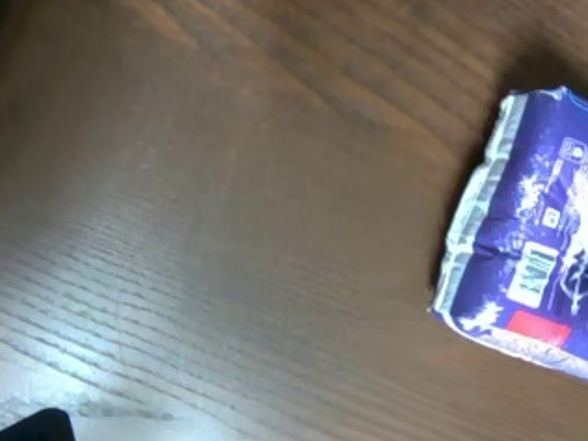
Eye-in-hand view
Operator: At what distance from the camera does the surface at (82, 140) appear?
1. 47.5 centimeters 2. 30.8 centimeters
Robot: 2
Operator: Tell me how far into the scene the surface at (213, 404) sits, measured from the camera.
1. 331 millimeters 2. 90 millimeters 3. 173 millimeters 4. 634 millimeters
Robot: 1
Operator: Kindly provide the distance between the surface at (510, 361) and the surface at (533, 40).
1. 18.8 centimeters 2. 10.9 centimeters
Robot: 1
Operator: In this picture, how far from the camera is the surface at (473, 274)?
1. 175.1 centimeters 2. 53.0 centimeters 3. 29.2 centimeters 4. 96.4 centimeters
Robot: 3
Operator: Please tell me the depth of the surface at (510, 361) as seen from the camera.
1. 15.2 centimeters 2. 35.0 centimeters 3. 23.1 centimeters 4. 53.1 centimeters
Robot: 2
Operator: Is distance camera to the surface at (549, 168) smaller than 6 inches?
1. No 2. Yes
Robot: 1
